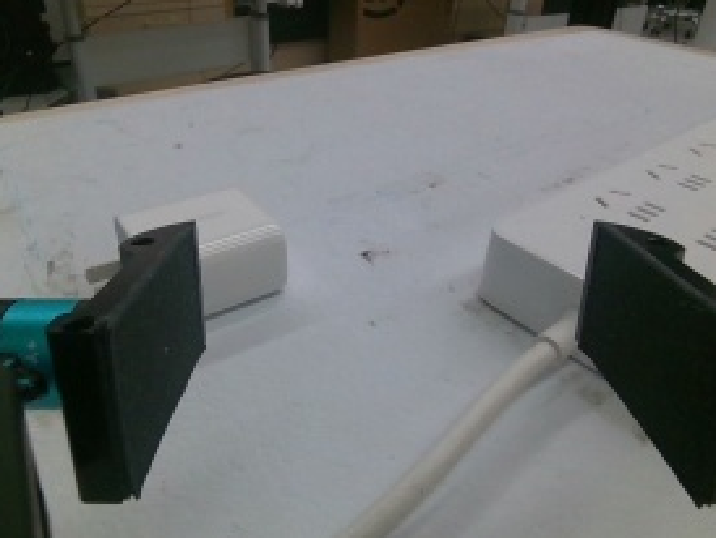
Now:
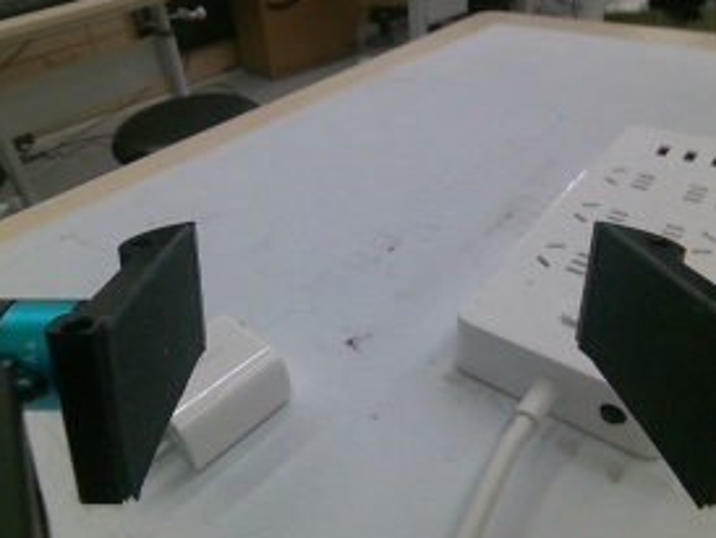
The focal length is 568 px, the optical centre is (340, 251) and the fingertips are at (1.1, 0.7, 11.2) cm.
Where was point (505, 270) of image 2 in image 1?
[557, 201]
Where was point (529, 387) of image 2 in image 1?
[559, 319]
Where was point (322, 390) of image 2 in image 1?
[322, 289]
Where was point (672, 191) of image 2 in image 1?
out of view
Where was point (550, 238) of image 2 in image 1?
[614, 186]
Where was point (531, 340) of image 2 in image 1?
[572, 264]
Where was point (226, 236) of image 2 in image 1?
[262, 146]
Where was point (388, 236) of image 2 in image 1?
[432, 174]
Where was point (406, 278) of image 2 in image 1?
[442, 211]
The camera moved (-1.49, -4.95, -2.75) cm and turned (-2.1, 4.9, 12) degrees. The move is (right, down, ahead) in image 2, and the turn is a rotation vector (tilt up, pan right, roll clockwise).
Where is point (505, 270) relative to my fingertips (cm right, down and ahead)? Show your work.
Same point in image 1: (557, 201)
Lens distortion: small
Without the rotation = (557, 201) rotated by (2.1, -4.9, -12) degrees = (488, 144)
Disparity in y = 144 - 270 = -126 px
Pixels from centre = 144 - 251 = -107 px
Depth = (focal length * move down - pixels from centre * move ahead) / disparity = (568 * (-4.95) - (-107) * (-2.75)) / (-126) = (-2811.6 - 294.25) / (-126) = -3105.85 / (-126) = 24.6 cm
Right of the camera = (x - centre x) * depth / focal length = (505 - 340) * 24.6 / 568 = 7.1 cm
Down from the camera = (y - centre y) * depth / focal length = (270 - 251) * 24.6 / 568 = 0.8 cm
Offset = (right, down, depth) - fingertips = (7.1, 0.8, 24.6) - (1.1, 0.7, 11.2) = (6.0, 0.1, 13.4) cm
Would the fingertips close on that exact spot? no
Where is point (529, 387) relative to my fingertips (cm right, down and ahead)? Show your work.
Same point in image 1: (559, 319)
Lens distortion: small
Without the rotation = (559, 319) rotated by (2.1, -4.9, -12) degrees = (512, 256)
Disparity in y = 256 - 387 = -131 px
Pixels from centre = 256 - 251 = 5 px
Depth = (focal length * move down - pixels from centre * move ahead) / disparity = (568 * (-4.95) - 5 * (-2.75)) / (-131) = (-2811.6 - (-13.75)) / (-131) = -2797.85 / (-131) = 21.4 cm
Right of the camera = (x - centre x) * depth / focal length = (529 - 340) * 21.4 / 568 = 7.1 cm
Down from the camera = (y - centre y) * depth / focal length = (387 - 251) * 21.4 / 568 = 5.1 cm
Offset = (right, down, depth) - fingertips = (7.1, 5.1, 21.4) - (1.1, 0.7, 11.2) = (6.0, 4.4, 10.2) cm
Would the fingertips close on that exact spot? no
